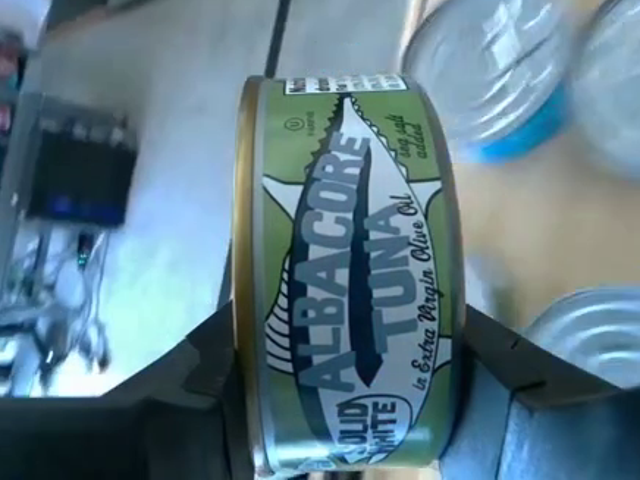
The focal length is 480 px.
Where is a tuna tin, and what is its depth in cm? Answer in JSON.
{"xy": [347, 275], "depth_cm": 7.4}
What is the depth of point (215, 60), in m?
2.17
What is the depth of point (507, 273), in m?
0.23
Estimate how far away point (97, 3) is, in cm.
344.4
